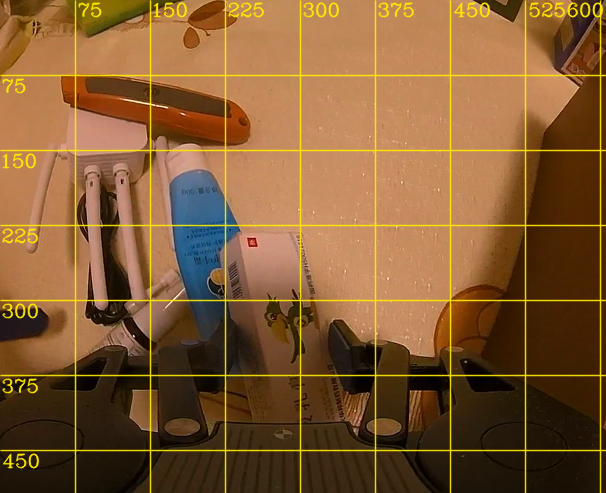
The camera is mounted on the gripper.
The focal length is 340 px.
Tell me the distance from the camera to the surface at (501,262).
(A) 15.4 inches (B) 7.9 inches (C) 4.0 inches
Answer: (B)
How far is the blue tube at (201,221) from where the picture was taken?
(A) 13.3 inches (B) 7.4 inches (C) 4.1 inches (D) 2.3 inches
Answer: (B)
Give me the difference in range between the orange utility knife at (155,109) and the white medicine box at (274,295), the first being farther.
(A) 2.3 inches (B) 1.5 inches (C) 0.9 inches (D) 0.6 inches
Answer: (A)
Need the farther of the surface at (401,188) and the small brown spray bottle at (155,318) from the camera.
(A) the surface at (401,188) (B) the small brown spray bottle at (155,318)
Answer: (A)
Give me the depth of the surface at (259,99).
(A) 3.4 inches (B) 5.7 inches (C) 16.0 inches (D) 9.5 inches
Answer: (D)
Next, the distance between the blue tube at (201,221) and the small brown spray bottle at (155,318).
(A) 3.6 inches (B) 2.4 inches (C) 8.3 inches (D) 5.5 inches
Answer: (B)
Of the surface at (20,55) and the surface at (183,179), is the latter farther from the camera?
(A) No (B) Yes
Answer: (A)
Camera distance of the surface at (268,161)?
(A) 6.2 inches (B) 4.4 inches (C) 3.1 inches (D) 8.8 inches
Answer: (D)
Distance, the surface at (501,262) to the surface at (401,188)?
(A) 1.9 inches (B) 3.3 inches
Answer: (B)
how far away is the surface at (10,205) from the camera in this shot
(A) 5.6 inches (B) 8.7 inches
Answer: (B)
